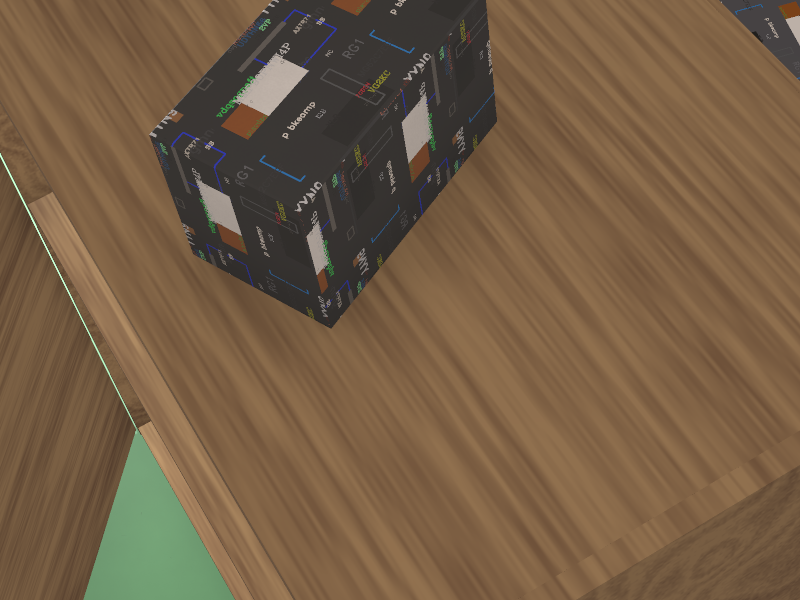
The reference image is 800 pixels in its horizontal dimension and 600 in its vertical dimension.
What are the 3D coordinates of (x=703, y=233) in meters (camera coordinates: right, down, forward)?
(0.115, -0.025, 0.627)

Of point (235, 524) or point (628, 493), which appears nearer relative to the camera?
point (628, 493)

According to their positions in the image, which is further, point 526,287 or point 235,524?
point 235,524

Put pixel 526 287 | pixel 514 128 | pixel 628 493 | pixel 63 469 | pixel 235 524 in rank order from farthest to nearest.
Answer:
pixel 63 469 → pixel 235 524 → pixel 514 128 → pixel 526 287 → pixel 628 493

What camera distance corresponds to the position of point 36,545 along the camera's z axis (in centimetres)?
112.9

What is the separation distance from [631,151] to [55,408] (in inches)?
23.68

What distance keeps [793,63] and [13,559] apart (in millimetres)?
1821

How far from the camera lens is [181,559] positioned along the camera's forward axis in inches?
48.77

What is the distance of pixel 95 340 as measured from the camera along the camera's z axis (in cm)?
118.6

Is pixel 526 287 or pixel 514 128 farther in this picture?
pixel 514 128

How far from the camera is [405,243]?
25.17 inches

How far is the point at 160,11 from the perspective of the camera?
72.1 centimetres

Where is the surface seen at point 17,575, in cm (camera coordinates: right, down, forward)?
(-25.5, 18.4, 110.3)

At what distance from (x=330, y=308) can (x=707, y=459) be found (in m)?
0.147

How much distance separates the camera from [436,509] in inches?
22.66

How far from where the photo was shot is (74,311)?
1154 mm

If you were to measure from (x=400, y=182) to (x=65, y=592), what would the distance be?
2.208 feet

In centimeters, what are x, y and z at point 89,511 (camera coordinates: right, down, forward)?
(-22.9, 15.6, 122.0)

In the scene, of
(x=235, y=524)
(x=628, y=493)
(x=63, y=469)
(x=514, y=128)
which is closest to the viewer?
(x=628, y=493)

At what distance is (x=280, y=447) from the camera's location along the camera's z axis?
596 millimetres

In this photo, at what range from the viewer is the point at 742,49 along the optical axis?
0.674 m

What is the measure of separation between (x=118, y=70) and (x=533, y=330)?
0.729ft

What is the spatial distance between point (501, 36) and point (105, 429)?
0.638 m
